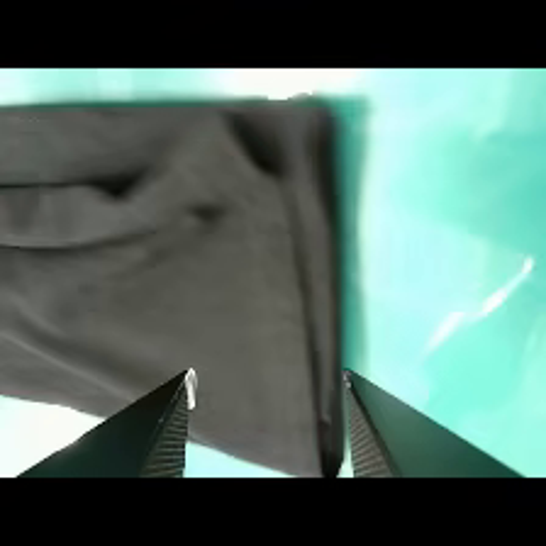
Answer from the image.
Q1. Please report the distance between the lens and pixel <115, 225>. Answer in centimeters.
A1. 26.6 cm

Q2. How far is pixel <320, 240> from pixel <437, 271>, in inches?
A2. 1.8 in

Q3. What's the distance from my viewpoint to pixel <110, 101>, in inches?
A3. 9.3 in

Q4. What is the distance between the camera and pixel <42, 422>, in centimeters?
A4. 37.7 cm

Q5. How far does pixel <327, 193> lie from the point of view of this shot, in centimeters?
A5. 21.3 cm

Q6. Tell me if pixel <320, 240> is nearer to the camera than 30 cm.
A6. Yes

